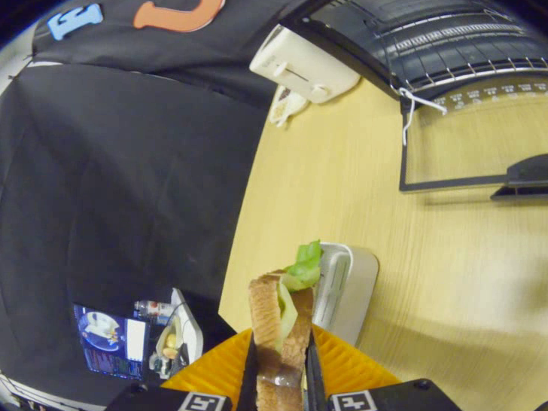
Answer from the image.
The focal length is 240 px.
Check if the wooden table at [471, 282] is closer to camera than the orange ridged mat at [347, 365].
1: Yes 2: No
2
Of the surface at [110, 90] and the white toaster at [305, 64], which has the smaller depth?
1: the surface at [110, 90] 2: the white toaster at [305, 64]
2
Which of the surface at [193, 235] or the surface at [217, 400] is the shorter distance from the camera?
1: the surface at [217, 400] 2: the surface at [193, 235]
1
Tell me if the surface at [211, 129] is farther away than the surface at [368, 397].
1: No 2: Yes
2
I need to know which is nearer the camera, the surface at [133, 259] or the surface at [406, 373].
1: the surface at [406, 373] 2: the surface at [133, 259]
1
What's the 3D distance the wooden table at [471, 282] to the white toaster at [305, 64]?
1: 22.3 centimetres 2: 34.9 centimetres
2
